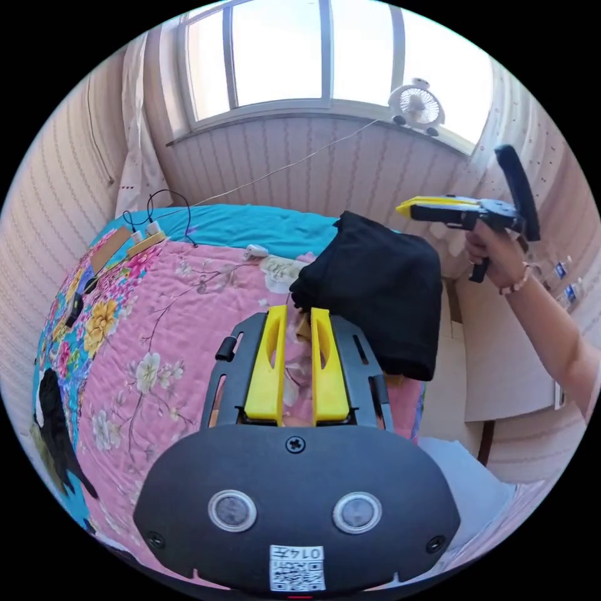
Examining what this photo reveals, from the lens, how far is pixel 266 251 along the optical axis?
481mm

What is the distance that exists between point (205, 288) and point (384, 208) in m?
1.108

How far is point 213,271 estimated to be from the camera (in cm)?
46.6

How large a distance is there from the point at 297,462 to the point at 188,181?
5.912 feet

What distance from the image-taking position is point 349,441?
45mm

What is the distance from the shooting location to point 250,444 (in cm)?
4.4

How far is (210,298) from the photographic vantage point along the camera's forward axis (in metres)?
0.422

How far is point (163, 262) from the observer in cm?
50.0

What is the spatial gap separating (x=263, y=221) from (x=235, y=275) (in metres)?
0.247

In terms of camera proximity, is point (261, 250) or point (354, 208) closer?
point (261, 250)

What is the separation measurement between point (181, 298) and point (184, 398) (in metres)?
0.264

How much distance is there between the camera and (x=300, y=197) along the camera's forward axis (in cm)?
107.0

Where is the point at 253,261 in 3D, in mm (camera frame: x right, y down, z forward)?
(-140, -129, 479)

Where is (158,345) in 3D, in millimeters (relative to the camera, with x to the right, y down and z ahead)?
(-368, 97, 353)

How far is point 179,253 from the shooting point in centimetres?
51.3

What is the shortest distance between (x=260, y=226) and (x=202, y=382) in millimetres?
501

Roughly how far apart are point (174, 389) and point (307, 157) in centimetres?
123.7

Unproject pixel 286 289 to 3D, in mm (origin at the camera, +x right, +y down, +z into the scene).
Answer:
(-40, -42, 425)

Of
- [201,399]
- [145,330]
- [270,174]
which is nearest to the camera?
[201,399]

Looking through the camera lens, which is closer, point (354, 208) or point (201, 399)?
point (201, 399)

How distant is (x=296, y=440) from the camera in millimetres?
47

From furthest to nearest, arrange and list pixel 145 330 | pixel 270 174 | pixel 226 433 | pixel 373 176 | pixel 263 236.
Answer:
pixel 270 174, pixel 373 176, pixel 263 236, pixel 145 330, pixel 226 433

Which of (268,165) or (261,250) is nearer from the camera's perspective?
(261,250)
